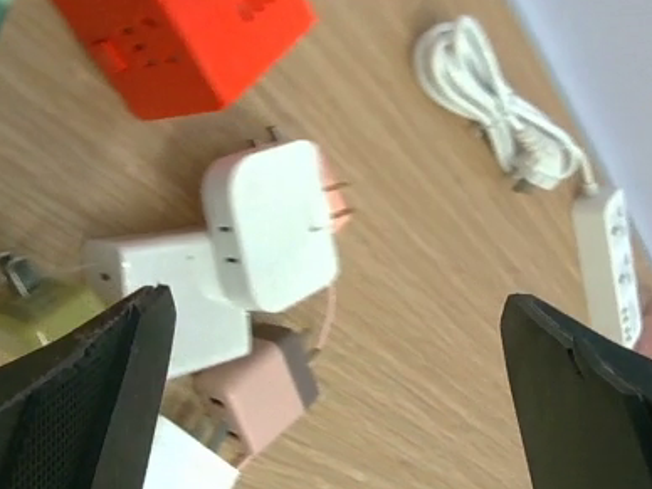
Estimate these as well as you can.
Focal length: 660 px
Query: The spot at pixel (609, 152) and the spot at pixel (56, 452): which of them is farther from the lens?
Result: The spot at pixel (609, 152).
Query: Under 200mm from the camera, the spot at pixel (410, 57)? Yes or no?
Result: No.
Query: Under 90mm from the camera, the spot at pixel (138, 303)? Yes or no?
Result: No.
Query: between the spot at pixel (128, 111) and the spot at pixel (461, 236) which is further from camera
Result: The spot at pixel (461, 236).
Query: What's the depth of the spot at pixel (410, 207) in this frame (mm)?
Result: 402mm.
